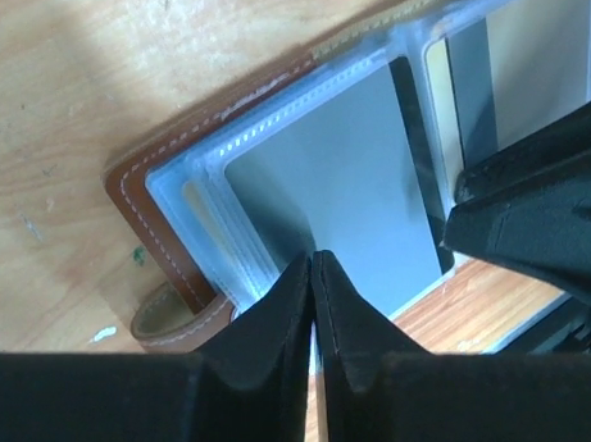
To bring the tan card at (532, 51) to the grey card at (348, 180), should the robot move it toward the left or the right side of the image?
Left.
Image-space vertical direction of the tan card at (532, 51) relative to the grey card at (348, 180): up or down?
Up.
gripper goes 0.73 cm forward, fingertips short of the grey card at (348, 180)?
Yes.
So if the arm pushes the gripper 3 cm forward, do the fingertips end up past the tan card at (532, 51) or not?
No.
